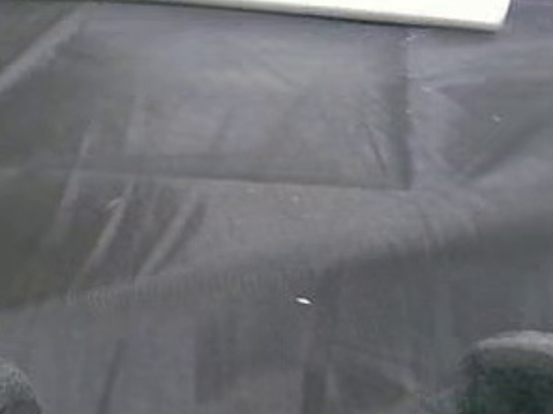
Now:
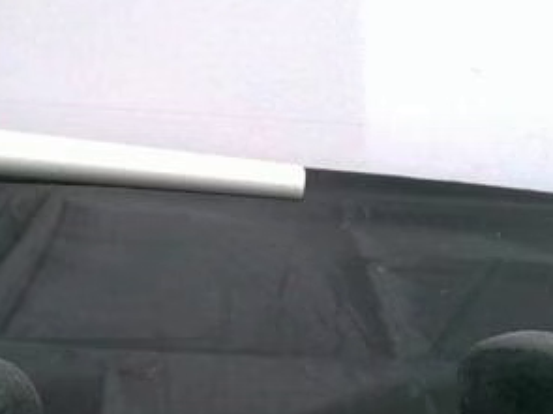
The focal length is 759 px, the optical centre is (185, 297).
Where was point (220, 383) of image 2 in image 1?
[177, 215]
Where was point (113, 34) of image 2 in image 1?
out of view
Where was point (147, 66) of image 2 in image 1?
out of view
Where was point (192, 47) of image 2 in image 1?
out of view
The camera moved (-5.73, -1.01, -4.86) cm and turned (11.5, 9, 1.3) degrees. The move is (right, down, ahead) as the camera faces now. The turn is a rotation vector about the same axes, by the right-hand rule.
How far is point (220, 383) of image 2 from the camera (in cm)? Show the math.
Same point in image 1: (177, 215)
Lens distortion: small
Without the rotation = (177, 215) rotated by (-11.5, -9, -1.3) degrees = (56, 370)
Disparity in x = 56 − 220 = -164 px
Pixels from centre = 56 − 185 = -129 px
Depth = (focal length × move right − pixels from centre × move ahead) ÷ disparity = (759 × (-5.73) − (-129) × (-4.86)) ÷ (-164) = (-4349.07 − 626.94) ÷ (-164) = -4976.01 ÷ (-164) = 30.3 cm
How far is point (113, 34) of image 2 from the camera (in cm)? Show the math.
Same point in image 1: out of view, so can't triangulate
Depth ≈ 65.4 cm
